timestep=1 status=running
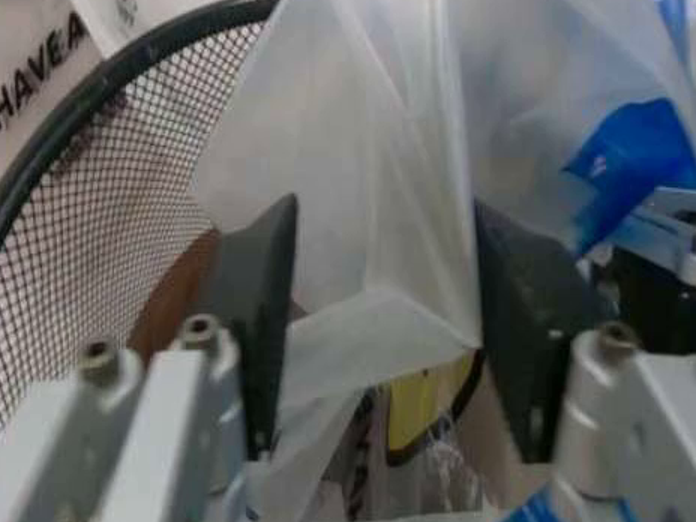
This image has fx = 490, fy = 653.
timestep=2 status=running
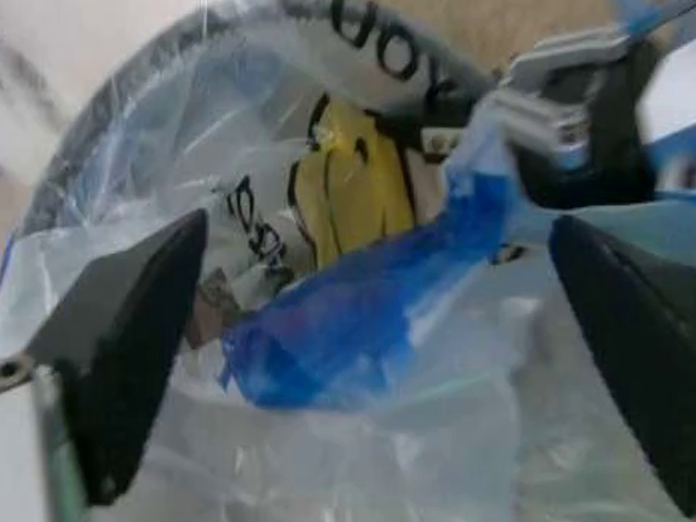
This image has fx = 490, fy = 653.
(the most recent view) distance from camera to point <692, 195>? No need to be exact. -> Around 16 cm
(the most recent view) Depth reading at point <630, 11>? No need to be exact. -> Around 15 cm
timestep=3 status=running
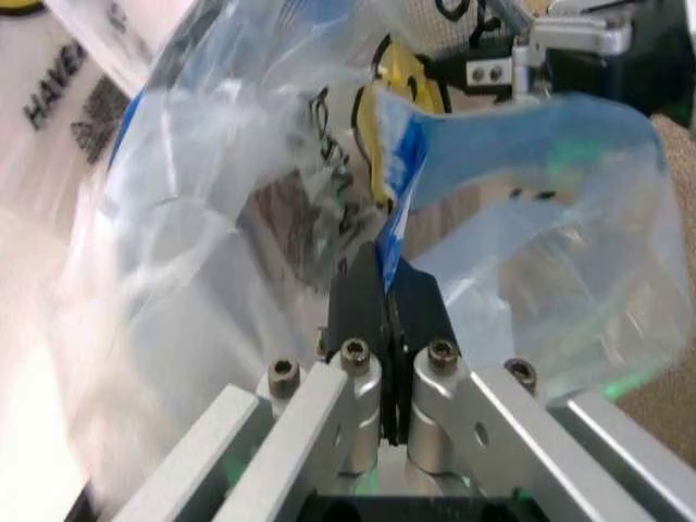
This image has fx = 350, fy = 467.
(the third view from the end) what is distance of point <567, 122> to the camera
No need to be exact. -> Around 15 cm
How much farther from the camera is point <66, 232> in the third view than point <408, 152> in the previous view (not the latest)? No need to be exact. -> 12 cm
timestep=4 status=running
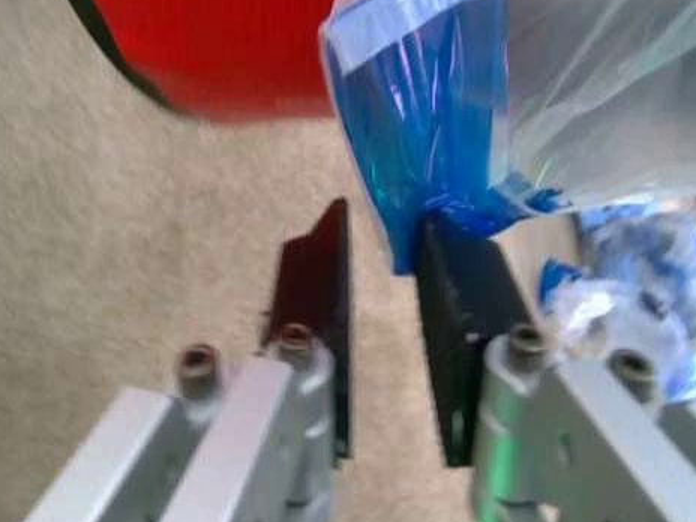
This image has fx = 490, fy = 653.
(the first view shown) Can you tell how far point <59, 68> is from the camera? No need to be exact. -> Around 34 cm
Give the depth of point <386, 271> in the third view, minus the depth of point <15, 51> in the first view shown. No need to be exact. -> -19 cm
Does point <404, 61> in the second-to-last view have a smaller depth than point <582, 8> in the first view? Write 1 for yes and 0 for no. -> 0
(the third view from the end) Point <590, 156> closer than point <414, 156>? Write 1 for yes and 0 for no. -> 1
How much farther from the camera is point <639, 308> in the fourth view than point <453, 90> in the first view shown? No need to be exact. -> 73 cm
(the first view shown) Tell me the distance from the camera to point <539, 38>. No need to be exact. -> Around 14 cm
